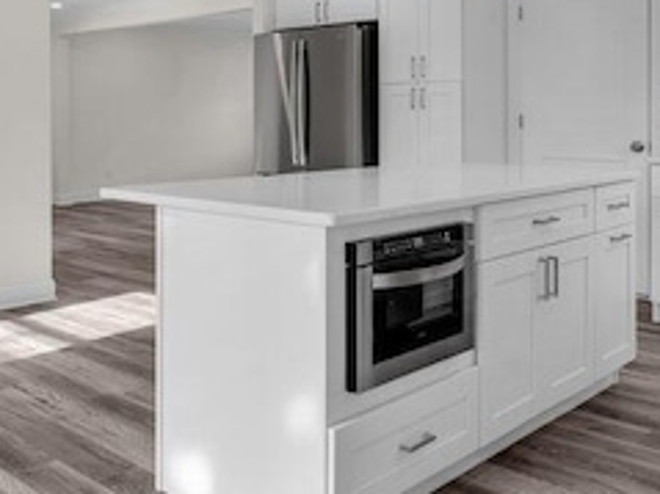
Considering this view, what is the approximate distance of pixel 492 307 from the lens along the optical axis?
2778 millimetres

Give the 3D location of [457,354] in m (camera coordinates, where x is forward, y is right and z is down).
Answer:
(2.64, 0.34, 0.29)

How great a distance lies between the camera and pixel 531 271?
296 cm

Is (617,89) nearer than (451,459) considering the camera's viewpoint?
No

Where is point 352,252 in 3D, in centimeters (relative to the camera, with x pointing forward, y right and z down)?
(216, 4, 1)

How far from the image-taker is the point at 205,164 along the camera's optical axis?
11711 mm

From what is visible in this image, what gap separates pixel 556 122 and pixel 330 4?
1661 millimetres

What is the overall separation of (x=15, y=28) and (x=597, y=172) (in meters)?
3.03

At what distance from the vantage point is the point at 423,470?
252 cm

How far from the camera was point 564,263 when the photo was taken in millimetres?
3182

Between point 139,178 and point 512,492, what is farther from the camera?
point 139,178

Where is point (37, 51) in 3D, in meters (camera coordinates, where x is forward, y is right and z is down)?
(4.47, -1.67, -1.12)

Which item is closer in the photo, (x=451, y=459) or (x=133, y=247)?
(x=451, y=459)

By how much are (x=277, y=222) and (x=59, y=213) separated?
7.44 m

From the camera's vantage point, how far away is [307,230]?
2.11 m

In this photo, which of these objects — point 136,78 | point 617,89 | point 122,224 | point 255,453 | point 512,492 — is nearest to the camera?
point 255,453

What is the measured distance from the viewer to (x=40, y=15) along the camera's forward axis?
4.47 m

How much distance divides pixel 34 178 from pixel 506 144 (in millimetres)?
3135

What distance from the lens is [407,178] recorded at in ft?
9.92

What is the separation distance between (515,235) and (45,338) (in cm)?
238

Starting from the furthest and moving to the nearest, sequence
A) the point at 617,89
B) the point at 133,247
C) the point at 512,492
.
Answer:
the point at 133,247 → the point at 617,89 → the point at 512,492

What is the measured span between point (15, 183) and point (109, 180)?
6.29m

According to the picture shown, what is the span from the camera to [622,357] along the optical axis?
12.3ft
